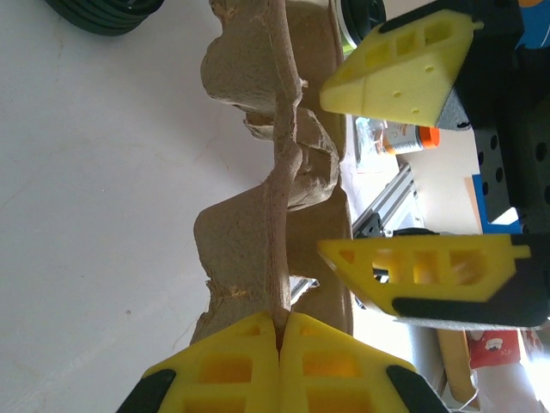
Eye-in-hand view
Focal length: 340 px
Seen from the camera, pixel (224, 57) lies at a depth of 4.7 in.
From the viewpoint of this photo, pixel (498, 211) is 5.8 in away.
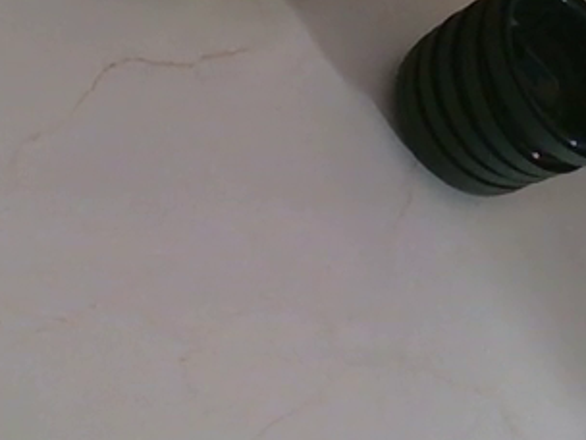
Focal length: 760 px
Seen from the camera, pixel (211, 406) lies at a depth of 12.0 in.
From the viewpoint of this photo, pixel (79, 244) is 11.6 in away.
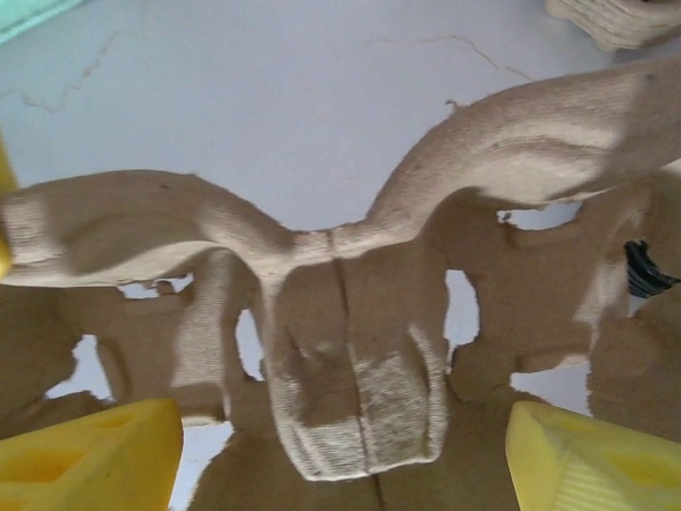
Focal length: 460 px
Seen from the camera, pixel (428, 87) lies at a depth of 13.0 in.
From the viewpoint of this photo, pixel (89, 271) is 3.5 in away.
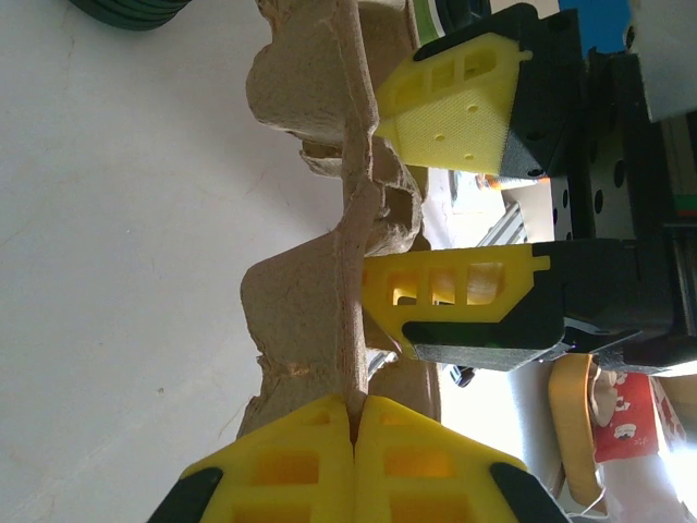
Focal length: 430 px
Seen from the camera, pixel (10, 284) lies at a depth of 9.3 in.
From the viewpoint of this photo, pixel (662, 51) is 3.9 in away.
